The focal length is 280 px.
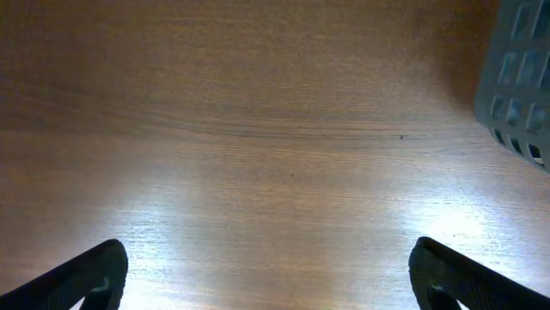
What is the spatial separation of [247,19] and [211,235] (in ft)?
0.843

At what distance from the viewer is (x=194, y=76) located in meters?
0.294

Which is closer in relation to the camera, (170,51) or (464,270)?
(464,270)

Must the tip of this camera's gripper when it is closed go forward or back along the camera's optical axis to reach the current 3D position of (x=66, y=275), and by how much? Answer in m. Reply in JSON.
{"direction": "back", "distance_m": 0.028}

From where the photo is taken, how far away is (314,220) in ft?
1.135

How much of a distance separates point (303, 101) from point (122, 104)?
0.200 m

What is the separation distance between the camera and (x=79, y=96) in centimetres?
30.6

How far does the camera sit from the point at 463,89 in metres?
0.288

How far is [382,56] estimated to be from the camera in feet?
0.921

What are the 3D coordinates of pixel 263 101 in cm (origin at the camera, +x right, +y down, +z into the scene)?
(-1.4, -5.8, 30.0)

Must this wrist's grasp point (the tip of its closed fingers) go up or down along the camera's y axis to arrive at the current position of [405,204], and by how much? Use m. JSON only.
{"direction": "down", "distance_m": 0.025}

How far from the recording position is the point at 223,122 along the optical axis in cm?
30.9

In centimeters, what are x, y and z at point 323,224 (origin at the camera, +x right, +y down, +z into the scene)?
(5.9, 8.5, 34.7)

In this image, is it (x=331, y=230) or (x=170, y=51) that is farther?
(x=331, y=230)

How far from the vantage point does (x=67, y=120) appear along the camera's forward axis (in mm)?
315

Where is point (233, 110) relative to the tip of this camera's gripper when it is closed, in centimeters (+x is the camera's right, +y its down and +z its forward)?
(-4.6, -8.3, 20.9)

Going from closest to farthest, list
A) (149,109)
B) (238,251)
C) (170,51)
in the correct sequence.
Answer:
(170,51) < (149,109) < (238,251)

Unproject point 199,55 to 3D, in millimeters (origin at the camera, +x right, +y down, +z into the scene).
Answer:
(-79, -103, 287)

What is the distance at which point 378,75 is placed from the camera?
0.942ft

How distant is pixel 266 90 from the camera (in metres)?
0.297

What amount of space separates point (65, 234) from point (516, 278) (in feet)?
1.964

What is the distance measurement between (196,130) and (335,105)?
6.13 inches

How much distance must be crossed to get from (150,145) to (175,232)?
0.119 meters

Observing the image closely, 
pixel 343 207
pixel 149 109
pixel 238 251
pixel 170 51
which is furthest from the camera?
pixel 238 251

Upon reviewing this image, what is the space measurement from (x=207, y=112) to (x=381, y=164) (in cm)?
20.5

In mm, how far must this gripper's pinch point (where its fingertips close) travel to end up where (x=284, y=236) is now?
268
